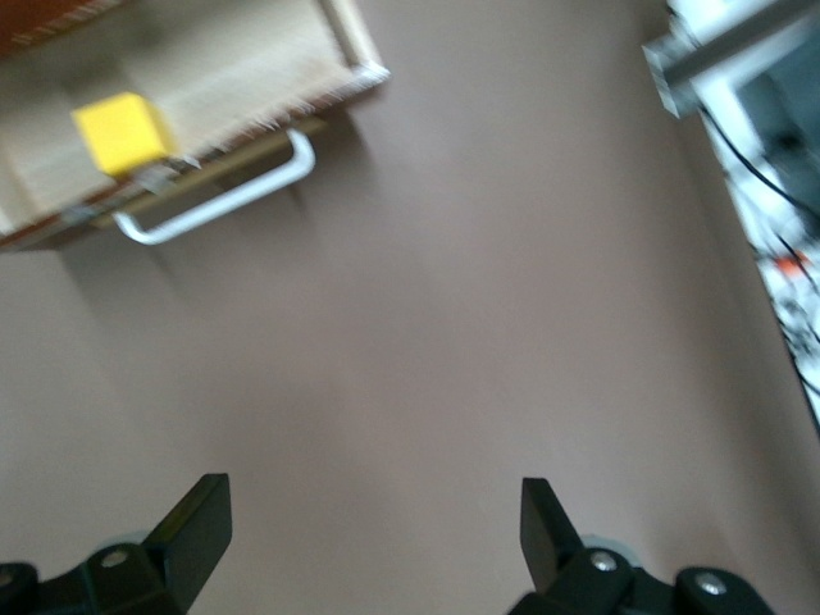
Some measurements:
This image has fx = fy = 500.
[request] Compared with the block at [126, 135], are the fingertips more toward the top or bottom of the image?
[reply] bottom
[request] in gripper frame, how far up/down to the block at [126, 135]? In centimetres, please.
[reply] up: 16.4
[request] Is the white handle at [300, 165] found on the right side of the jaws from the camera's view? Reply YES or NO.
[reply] NO
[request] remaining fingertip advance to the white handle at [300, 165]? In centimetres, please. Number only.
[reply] 27.6
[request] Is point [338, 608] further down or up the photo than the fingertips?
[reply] down
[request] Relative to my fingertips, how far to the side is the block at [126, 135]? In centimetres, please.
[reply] left: 19.9
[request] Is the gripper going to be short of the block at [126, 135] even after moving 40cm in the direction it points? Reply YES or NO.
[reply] NO
